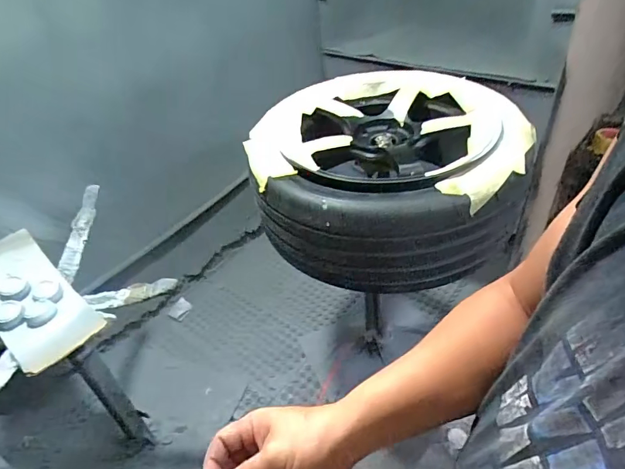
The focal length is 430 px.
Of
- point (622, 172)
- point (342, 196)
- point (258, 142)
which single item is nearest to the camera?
point (622, 172)

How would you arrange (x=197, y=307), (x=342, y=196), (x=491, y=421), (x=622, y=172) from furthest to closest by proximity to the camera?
1. (x=197, y=307)
2. (x=342, y=196)
3. (x=491, y=421)
4. (x=622, y=172)

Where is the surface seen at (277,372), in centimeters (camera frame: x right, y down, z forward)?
(-13.7, 54.9, 169.6)

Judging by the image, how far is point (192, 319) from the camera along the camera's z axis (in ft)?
6.367

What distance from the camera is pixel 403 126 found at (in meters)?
1.065

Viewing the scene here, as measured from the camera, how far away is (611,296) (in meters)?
0.246

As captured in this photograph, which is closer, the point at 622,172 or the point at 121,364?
the point at 622,172

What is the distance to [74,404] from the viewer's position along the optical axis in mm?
1616

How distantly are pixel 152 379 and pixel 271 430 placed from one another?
56.52 inches

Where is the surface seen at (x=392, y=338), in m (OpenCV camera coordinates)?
(0.317, 0.414, 1.695)

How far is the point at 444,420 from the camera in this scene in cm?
42.4

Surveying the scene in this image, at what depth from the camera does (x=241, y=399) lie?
5.299 ft

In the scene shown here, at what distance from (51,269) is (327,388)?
1.018 m

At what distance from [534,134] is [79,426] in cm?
174.1

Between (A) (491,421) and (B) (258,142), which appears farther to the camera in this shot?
(B) (258,142)

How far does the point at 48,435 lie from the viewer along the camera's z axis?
153.2 cm

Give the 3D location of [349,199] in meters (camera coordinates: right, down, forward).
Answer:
(0.069, -0.066, 0.796)

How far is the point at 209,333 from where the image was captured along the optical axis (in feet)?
6.169

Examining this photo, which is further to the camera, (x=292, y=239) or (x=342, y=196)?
(x=292, y=239)

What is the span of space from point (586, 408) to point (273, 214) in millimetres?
712

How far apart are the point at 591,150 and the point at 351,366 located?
45.59 inches

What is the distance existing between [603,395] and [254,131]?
3.051ft

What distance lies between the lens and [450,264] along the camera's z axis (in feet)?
2.797
